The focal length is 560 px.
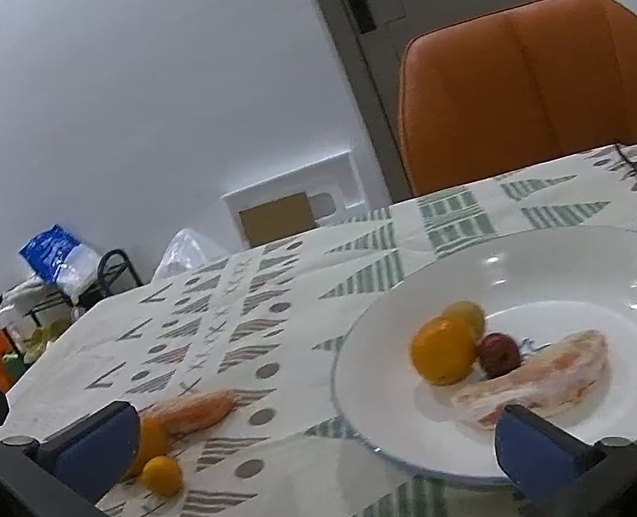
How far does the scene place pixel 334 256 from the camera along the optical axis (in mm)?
521

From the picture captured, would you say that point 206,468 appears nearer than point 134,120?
Yes

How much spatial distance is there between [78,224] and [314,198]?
92.1cm

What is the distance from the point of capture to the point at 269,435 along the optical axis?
322 mm

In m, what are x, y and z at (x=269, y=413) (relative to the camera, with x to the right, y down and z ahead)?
(-0.031, 0.097, 0.341)

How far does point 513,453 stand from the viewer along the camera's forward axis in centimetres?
11.1

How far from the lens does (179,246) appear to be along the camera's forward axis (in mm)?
1779

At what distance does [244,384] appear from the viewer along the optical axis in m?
0.377

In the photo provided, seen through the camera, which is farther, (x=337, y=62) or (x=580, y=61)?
(x=337, y=62)

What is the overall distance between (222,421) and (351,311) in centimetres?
12.6

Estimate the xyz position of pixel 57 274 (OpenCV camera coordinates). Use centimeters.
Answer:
(-93.8, 5.5, 185.7)

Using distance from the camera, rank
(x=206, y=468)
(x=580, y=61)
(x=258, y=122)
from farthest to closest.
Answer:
1. (x=258, y=122)
2. (x=580, y=61)
3. (x=206, y=468)

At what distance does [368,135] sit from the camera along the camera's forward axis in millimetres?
1736

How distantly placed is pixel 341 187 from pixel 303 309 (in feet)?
4.501

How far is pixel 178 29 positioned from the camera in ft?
5.449

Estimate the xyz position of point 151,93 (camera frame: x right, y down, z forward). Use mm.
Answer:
(-557, -556, 1761)

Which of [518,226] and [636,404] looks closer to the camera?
[636,404]

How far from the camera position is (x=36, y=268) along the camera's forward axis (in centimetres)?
184.0

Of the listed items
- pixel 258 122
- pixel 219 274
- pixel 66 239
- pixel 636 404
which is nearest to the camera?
pixel 636 404

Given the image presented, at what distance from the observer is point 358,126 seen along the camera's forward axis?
1728 millimetres

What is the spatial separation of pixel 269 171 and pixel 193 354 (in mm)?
1424

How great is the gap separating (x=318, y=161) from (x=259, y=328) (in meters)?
1.391

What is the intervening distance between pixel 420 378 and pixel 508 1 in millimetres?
1556
